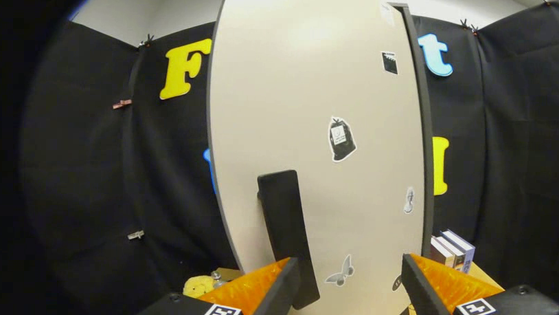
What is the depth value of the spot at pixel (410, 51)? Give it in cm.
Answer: It's roughly 34.3 cm from the lens.
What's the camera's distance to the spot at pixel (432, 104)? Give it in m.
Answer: Somewhere near 0.833 m.
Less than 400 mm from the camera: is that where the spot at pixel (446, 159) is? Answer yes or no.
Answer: No.
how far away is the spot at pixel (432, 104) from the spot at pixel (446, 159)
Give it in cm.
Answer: roughly 31.1 cm
